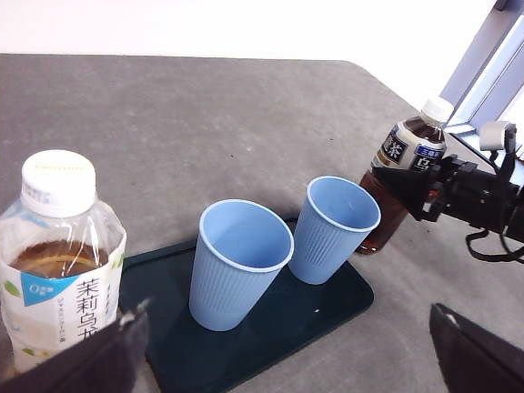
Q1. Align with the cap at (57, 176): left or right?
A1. left

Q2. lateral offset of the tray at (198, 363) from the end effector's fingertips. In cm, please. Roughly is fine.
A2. left 8

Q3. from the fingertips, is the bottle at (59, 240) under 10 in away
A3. yes

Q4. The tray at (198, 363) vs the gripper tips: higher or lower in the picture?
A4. lower

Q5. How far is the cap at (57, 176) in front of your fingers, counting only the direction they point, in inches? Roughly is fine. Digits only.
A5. 3

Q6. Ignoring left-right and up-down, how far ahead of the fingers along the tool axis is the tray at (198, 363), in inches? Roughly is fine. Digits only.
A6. 8

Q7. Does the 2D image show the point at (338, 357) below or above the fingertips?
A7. below

